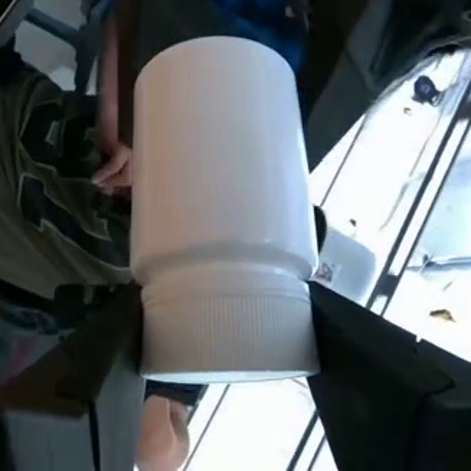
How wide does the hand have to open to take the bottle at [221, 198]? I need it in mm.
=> 39 mm
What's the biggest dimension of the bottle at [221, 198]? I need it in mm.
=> 72 mm
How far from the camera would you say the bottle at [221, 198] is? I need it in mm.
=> 92 mm
